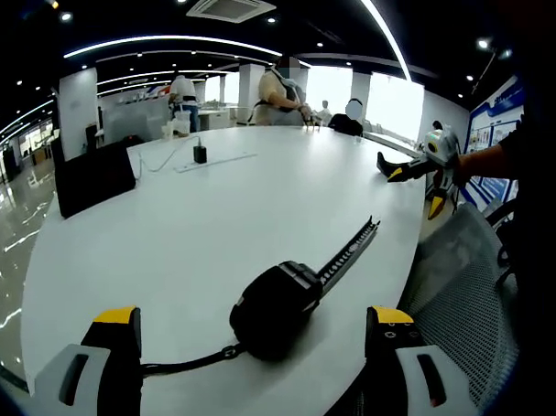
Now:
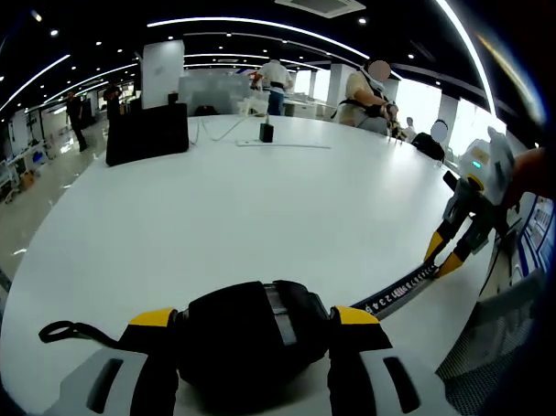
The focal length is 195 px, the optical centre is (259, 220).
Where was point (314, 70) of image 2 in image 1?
[223, 75]
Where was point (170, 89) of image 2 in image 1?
[87, 122]
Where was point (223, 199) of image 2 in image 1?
[191, 224]
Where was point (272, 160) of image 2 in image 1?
[213, 178]
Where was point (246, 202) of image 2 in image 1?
[211, 221]
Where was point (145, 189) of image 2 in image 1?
[116, 233]
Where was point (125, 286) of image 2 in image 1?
[150, 320]
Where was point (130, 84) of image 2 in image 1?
[47, 123]
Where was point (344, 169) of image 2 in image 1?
[275, 171]
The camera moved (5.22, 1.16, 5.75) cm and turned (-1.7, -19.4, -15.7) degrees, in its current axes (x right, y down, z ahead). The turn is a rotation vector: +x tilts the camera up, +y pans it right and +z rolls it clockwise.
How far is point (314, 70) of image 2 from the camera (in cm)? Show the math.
Same point in image 1: (223, 75)
Lens distortion: too large to triangulate
Estimated depth ≈ 501.9 cm
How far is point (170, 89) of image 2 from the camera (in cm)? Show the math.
Same point in image 1: (87, 122)
Lens distortion: too large to triangulate
Estimated depth ≈ 357.4 cm
